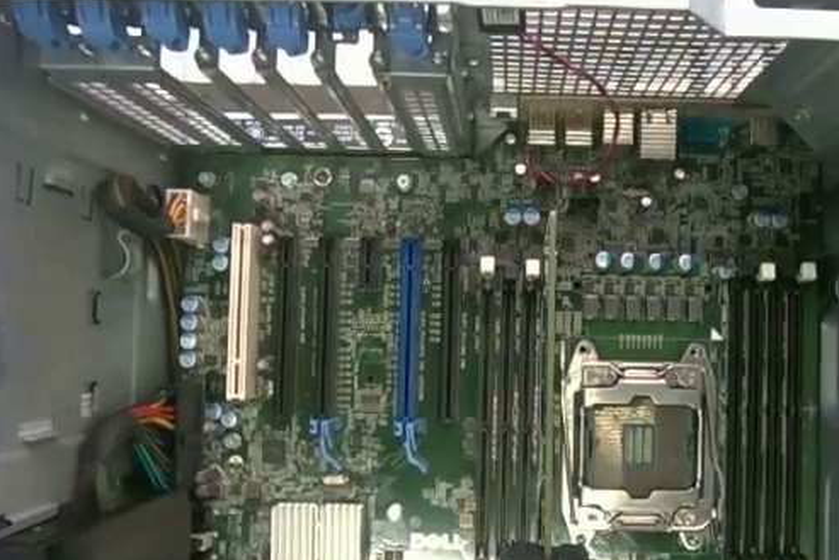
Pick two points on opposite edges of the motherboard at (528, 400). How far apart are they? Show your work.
True size ≈ 30.5 cm
Edge pixels: (206, 421), (815, 382)
Apparent size = √((815 − 206)² + (421 − 382)²) = 610 px
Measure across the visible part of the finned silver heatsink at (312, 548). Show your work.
True size ≈ 4.4 cm
Edge pixels: (271, 548), (363, 548)
Apparent size = 363 − 271 = 92 px
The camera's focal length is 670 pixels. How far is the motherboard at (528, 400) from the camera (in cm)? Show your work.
Depth = focal length × true size ÷ apparent size = 670 × 30.5 ÷ 610 = 33.5 cm
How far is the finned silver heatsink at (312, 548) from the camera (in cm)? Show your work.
Depth = focal length × true size ÷ apparent size = 670 × 4.4 ÷ 92 = 32.0 cm
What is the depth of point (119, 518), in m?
0.256
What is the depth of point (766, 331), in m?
0.337
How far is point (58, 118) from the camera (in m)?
0.252
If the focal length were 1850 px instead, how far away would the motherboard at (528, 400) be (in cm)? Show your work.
Depth = focal length × true size ÷ apparent size = 1850 × 30.5 ÷ 610 = 92.5 cm
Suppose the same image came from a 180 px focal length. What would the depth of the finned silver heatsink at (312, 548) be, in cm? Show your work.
Depth = focal length × true size ÷ apparent size = 180 × 4.4 ÷ 92 = 8.6 cm
